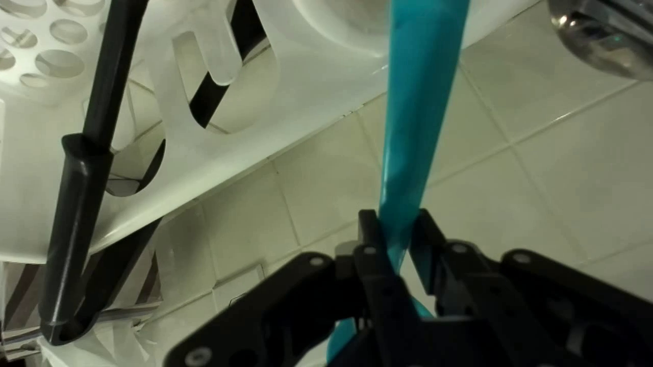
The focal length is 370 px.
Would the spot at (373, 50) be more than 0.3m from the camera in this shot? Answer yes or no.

No

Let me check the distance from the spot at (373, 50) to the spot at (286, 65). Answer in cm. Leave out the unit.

4.8

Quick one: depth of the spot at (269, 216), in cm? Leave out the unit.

41.1

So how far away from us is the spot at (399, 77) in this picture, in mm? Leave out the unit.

109

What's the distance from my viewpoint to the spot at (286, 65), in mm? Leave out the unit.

200

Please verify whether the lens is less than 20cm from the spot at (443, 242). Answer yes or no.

Yes

